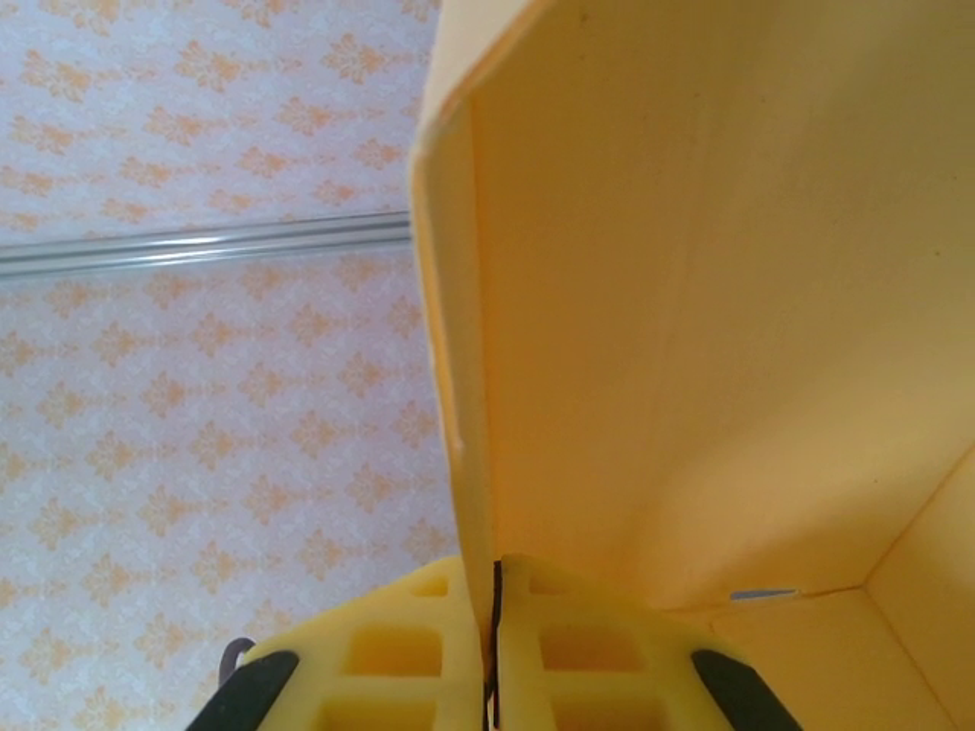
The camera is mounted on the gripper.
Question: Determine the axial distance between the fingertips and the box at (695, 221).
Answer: About 1.7 centimeters, forward only.

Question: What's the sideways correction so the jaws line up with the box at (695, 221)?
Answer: Looks like 2.9 centimeters to the right.

